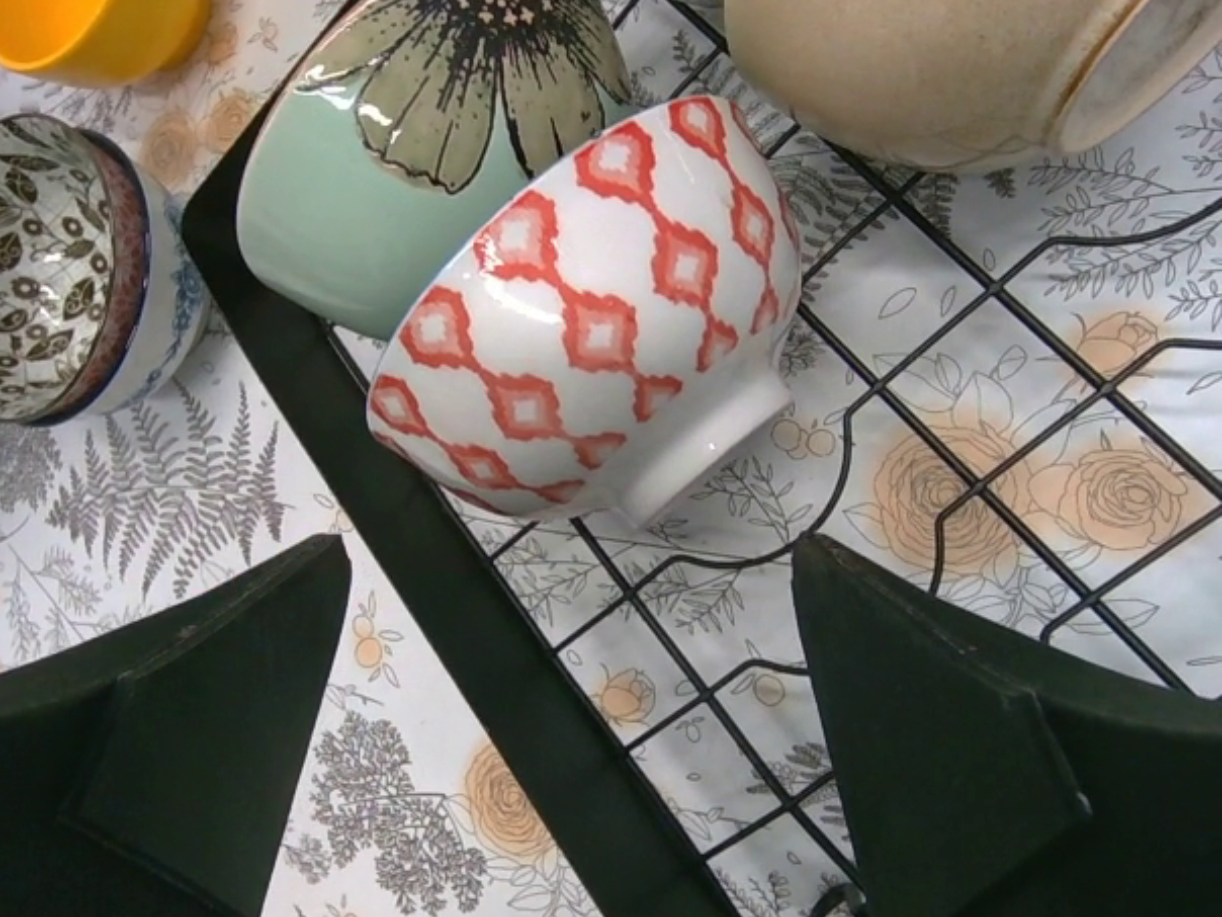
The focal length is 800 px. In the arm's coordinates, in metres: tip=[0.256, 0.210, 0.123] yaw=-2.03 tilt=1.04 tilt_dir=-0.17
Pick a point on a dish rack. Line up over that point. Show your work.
Dish rack: pixel (612, 826)
Going straight down, the gripper lands at: (725, 547)
Offset right in the image ≈ -0.020 m
Offset up in the image ≈ -0.073 m
Image right, in the arm's axes = (cos(yaw), sin(yaw)) = (cos(-2.03), sin(-2.03)) = (-0.443, -0.896)
Image up, in the arm's axes = (-sin(yaw), cos(yaw)) = (0.896, -0.443)
Move = offset right * image right + offset up * image up = -0.020 * (-0.443, -0.896) + (-0.073) * (0.896, -0.443) = (-0.057, 0.050) m
Target = tip + move = (0.256, 0.210) + (-0.057, 0.050) = (0.199, 0.260) m
Length of the move = sqrt((-0.057)^2 + 0.050^2) = 0.076 m
Already lined up (within 0.02 m)? 0.076 >= 0.02, so no
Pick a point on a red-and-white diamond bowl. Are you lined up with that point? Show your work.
Red-and-white diamond bowl: pixel (581, 363)
Going straight down, the gripper lands at: (725, 547)
Offset right in the image ≈ 0.004 m
Offset up in the image ≈ 0.034 m
Image right, in the arm's axes = (cos(yaw), sin(yaw)) = (cos(-2.03), sin(-2.03)) = (-0.443, -0.896)
Image up, in the arm's axes = (-sin(yaw), cos(yaw)) = (0.896, -0.443)
Move = offset right * image right + offset up * image up = 0.004 * (-0.443, -0.896) + 0.034 * (0.896, -0.443) = (0.029, -0.019) m
Target = tip + move = (0.256, 0.210) + (0.029, -0.019) = (0.285, 0.191) m
Length of the move = sqrt(0.029^2 + (-0.019)^2) = 0.035 m
Lined up (within 0.02 m)? 0.035 >= 0.02, so no
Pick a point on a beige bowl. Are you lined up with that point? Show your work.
Beige bowl: pixel (931, 63)
Going straight down, the gripper lands at: (725, 547)
Offset right in the image ≈ 0.067 m
Offset up in the image ≈ 0.089 m
Image right, in the arm's axes = (cos(yaw), sin(yaw)) = (cos(-2.03), sin(-2.03)) = (-0.443, -0.896)
Image up, in the arm's axes = (-sin(yaw), cos(yaw)) = (0.896, -0.443)
Move = offset right * image right + offset up * image up = 0.067 * (-0.443, -0.896) + 0.089 * (0.896, -0.443) = (0.050, -0.099) m
Target = tip + move = (0.256, 0.210) + (0.050, -0.099) = (0.306, 0.111) m
Length of the move = sqrt(0.050^2 + (-0.099)^2) = 0.111 m
Lined up (within 0.02 m)? 0.111 >= 0.02, so no
